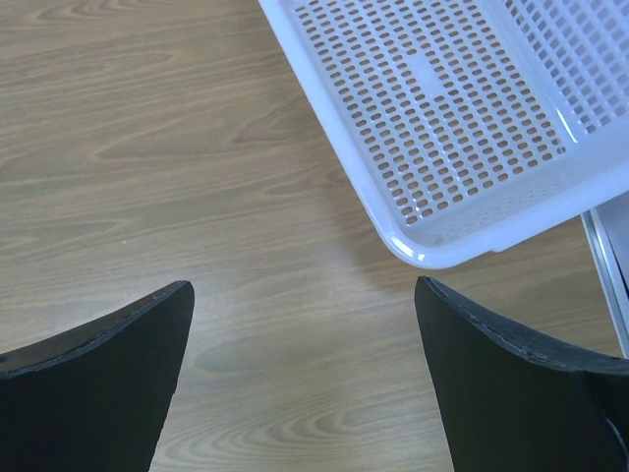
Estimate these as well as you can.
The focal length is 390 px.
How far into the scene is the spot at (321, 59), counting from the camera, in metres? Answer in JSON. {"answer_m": 0.388}
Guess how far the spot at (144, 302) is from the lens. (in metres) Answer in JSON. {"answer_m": 0.118}
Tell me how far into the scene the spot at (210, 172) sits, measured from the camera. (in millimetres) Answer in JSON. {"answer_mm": 371}
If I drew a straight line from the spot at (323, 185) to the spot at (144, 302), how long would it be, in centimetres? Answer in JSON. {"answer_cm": 26.5}
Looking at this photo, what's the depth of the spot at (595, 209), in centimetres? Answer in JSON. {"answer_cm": 36.3}
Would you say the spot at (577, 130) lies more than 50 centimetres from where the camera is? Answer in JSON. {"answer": false}
